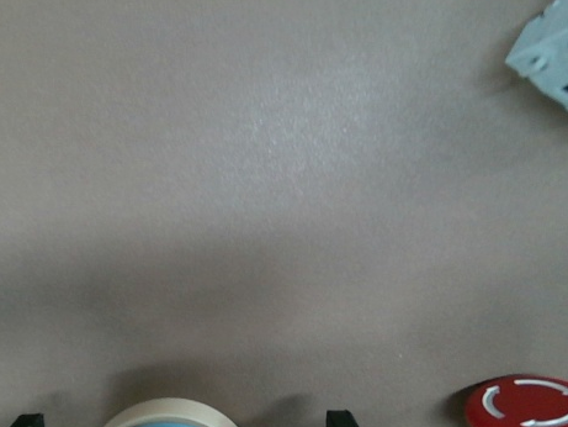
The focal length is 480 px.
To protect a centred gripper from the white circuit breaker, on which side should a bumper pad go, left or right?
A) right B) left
A) right
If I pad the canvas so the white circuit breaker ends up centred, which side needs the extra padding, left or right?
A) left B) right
B) right
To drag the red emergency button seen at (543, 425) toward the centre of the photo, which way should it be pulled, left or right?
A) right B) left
B) left
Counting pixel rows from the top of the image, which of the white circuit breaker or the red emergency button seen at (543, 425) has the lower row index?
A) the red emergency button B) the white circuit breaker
B) the white circuit breaker
